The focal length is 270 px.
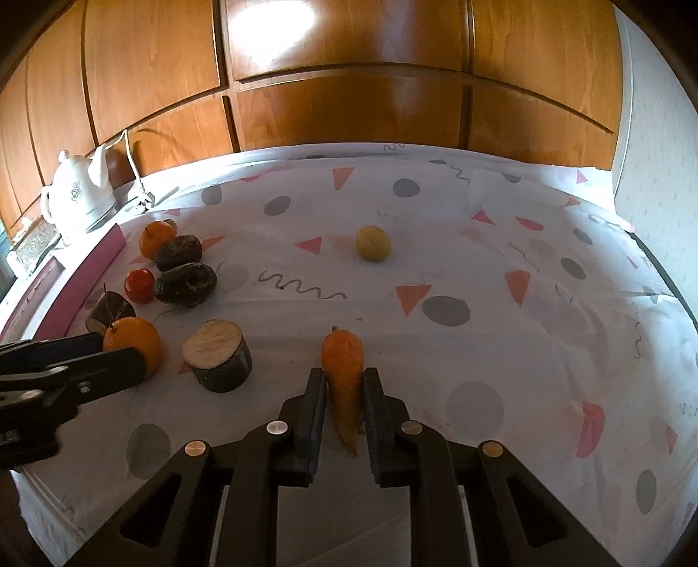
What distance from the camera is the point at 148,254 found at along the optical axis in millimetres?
203

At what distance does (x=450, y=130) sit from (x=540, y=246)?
0.880 ft

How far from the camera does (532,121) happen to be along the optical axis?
300mm

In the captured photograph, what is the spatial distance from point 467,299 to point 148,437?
0.209 metres

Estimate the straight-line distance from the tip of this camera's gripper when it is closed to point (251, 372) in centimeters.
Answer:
5.0

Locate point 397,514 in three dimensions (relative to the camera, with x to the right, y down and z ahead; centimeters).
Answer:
(2.2, 8.4, 8.2)

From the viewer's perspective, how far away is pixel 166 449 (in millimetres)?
98

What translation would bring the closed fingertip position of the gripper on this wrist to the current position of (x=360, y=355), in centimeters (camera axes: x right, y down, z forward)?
(0.7, -1.3, -0.5)

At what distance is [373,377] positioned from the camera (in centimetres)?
11.1

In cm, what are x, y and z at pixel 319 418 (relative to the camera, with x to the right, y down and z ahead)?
(-0.8, 4.0, 8.9)

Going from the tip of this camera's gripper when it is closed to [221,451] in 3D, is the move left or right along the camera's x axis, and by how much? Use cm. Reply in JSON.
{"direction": "left", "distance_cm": 3.9}

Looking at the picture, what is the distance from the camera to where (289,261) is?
8.06 inches

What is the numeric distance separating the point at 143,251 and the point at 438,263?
0.264 m

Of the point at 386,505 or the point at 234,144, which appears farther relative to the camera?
the point at 234,144

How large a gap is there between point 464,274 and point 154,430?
223 millimetres

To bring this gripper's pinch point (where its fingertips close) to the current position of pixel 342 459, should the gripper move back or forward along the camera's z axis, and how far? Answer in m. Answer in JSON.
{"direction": "back", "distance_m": 0.028}

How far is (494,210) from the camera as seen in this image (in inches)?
10.02

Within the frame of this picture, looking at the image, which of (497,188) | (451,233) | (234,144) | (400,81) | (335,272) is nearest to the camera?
(335,272)

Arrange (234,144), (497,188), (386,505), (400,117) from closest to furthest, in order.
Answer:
(386,505) → (497,188) → (400,117) → (234,144)

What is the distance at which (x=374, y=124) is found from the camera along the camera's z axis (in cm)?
35.8

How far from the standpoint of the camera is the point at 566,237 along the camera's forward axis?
22.7cm

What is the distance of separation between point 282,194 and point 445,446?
28.6cm

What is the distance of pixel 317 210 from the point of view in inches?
10.19

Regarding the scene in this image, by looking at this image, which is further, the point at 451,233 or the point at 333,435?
the point at 451,233

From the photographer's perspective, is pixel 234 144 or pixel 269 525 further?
pixel 234 144

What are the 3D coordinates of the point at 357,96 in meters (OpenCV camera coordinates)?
(0.023, -0.325, 0.326)

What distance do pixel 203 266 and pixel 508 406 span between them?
0.649 ft
